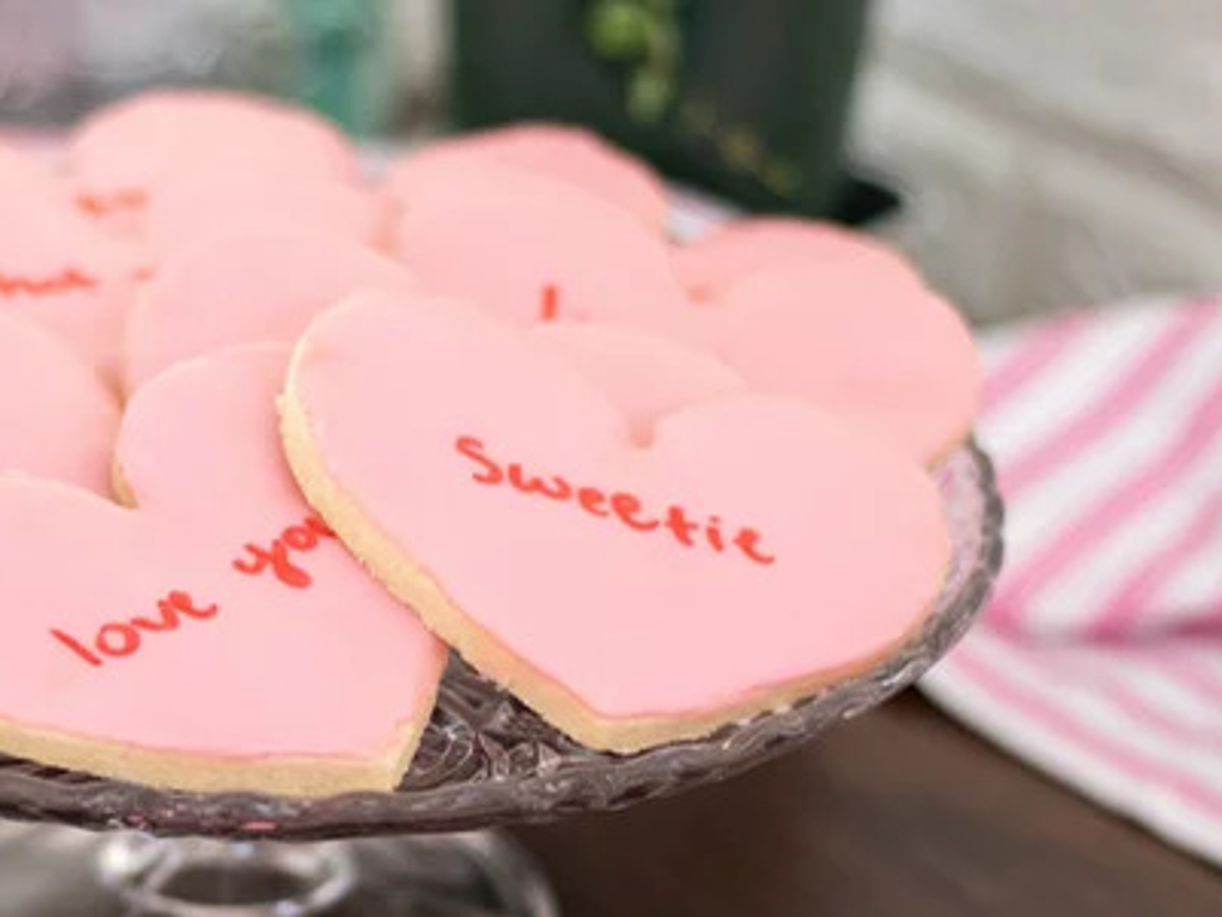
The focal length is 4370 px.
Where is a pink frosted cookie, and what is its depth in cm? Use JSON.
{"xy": [607, 522], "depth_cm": 59.1}
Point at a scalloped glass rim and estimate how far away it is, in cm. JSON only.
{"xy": [434, 787], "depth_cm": 56.6}
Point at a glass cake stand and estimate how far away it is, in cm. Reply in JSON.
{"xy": [239, 875], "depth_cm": 67.8}
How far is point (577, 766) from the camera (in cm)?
57.2
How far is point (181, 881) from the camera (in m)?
0.677
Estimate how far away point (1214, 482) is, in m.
0.803
